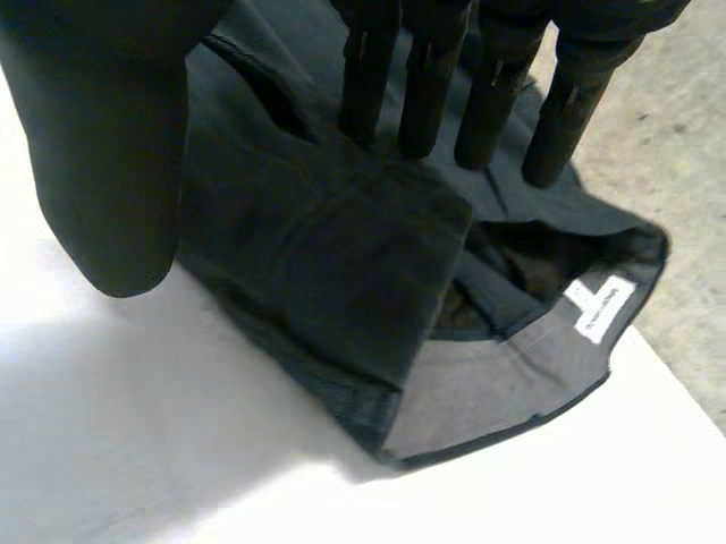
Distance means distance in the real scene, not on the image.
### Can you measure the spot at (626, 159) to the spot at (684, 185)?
Around 6.5 cm

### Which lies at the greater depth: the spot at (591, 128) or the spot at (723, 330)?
The spot at (591, 128)

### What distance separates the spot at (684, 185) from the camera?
Around 48.0 cm

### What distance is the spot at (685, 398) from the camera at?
Around 44.1 cm

